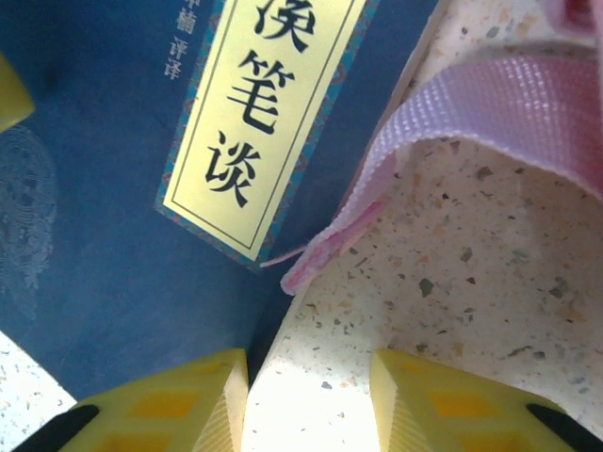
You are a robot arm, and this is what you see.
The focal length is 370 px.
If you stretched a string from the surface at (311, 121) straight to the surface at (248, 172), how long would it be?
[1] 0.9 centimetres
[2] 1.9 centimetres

2

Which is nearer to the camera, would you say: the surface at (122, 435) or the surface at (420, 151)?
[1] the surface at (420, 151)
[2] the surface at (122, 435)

2

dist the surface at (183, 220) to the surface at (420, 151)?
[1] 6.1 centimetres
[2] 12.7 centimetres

1

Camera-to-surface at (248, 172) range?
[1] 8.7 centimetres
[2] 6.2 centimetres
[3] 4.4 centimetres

1

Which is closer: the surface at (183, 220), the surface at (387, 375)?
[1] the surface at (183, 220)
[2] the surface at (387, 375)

2

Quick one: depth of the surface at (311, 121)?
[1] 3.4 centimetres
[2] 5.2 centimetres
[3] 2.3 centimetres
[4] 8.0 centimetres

4

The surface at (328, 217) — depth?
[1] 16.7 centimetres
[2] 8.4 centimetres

2

